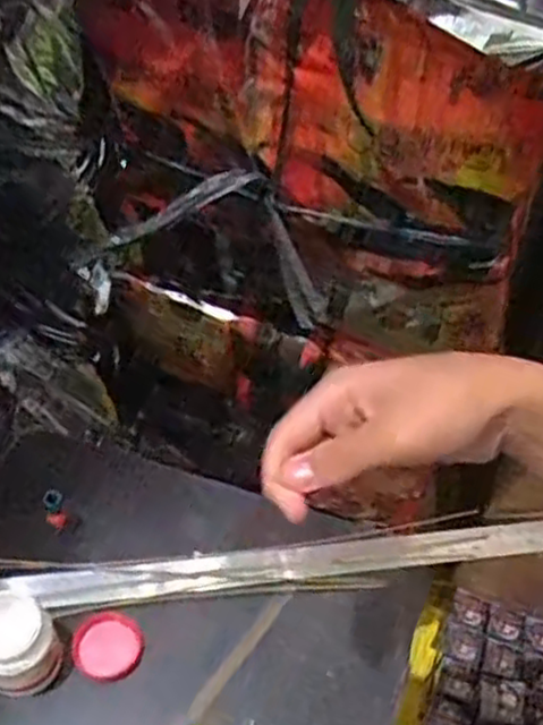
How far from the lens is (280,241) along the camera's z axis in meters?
0.718

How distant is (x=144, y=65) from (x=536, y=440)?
0.425 m

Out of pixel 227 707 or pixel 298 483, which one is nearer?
pixel 298 483

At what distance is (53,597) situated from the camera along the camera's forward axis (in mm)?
677

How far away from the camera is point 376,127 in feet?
2.000

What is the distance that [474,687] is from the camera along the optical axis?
4.112 ft

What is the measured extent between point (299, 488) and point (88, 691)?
0.333m

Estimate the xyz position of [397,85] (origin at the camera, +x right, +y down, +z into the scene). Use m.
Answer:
(0.087, -0.192, 0.582)

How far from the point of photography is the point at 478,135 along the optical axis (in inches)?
23.17

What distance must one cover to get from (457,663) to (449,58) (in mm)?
1010

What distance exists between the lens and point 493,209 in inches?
25.39

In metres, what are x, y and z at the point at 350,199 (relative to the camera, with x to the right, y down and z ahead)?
(0.064, -0.129, 0.666)

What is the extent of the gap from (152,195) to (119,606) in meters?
0.367

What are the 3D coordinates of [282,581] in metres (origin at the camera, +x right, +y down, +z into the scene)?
(0.010, 0.189, 0.704)

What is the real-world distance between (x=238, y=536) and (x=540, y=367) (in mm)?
381

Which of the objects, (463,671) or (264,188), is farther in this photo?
(463,671)

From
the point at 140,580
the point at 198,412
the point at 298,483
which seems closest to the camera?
the point at 298,483

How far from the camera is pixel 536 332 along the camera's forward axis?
95.1 cm

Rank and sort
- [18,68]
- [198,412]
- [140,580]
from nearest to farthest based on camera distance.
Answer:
[140,580] → [18,68] → [198,412]

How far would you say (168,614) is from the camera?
2.249 ft

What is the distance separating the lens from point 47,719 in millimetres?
630

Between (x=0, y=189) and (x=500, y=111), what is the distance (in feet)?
1.802

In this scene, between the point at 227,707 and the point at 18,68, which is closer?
the point at 227,707
